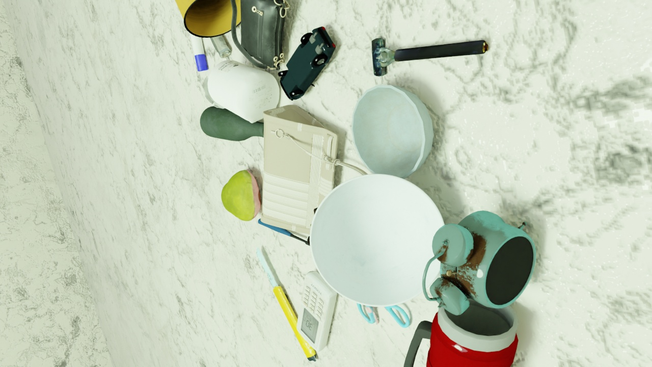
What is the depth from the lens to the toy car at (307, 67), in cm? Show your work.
Edges: (325, 28), (287, 96)
True size parallel to the image plane ≈ 10.2 cm
Size in pixels = √((325 − 287)² + (96 − 28)²) = 78 px
Focal length ≈ 470 px
Depth = focal length × true size ÷ size in pixels = 470 × 10.2 ÷ 78 = 61.5 cm
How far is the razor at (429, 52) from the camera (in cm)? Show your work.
Edges: (371, 49), (488, 49)
True size parallel to the image plane ≈ 12.1 cm
Size in pixels = 488 − 371 = 117 px
Depth = focal length × true size ÷ size in pixels = 470 × 12.1 ÷ 117 = 48.6 cm
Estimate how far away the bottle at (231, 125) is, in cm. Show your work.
Edges: (199, 119), (263, 132)
True size parallel to the image plane ≈ 10.7 cm
Size in pixels = √((263 − 199)² + (132 − 119)²) = 65 px
Depth = focal length × true size ÷ size in pixels = 470 × 10.7 ÷ 65 = 77.4 cm
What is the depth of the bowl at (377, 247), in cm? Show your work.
Edges: (312, 224), (444, 224)
True size parallel to the image plane ≈ 15.0 cm
Size in pixels = 444 − 312 = 132 px
Depth = focal length × true size ÷ size in pixels = 470 × 15.0 ÷ 132 = 53.4 cm
